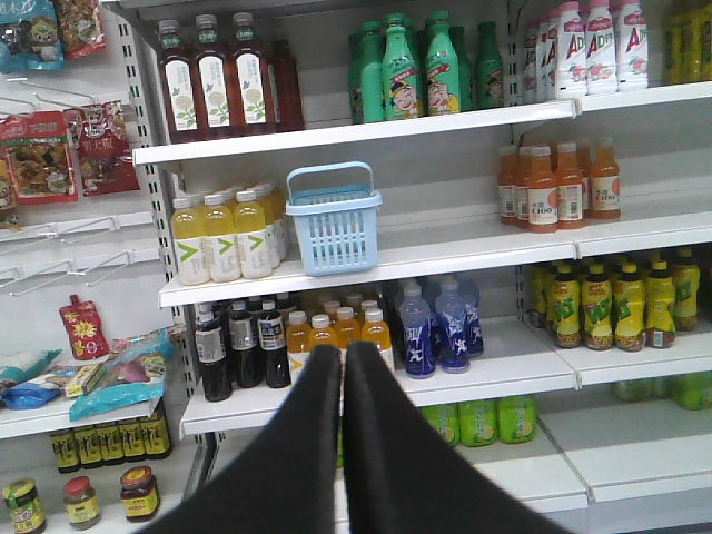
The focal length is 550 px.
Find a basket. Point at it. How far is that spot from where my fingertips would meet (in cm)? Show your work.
Where the fingertips would meet: at (342, 381), depth: about 12.0 cm
Basket: at (335, 220), depth: about 107.7 cm
Forward = object depth - fingertip depth = 107.7 - 12.0 = 95.7 cm
Right of the fingertips: about -1.3 cm
Down from the fingertips: about -7.7 cm
Straight-line distance = sqrt(forward^2 + right^2 + down^2) = sqrt(95.7^2 + (-1.3)^2 + (-7.7)^2) = 96.0 cm
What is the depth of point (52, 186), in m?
1.342
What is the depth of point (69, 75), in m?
1.359
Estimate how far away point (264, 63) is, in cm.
111.2
